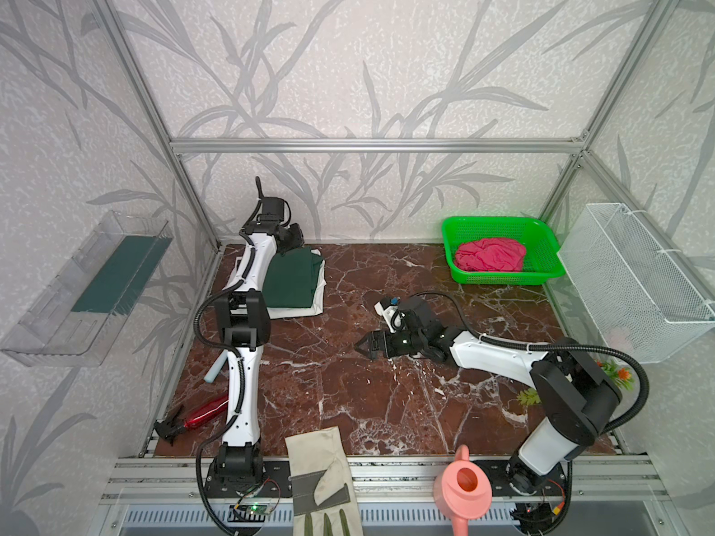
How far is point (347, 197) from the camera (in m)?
1.142
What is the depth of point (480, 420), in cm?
83.9
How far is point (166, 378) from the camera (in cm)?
95.8
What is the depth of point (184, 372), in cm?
92.5
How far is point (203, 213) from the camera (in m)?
1.151
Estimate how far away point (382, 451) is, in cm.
79.2
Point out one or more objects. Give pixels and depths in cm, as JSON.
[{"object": "pink crumpled t-shirt", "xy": [498, 254], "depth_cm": 113.1}, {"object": "beige gardening glove", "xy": [318, 461], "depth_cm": 76.9}]
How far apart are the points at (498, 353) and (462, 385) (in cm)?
37.3
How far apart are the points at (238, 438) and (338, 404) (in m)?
0.274
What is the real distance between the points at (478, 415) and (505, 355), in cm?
38.1
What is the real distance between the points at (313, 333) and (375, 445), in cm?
35.5
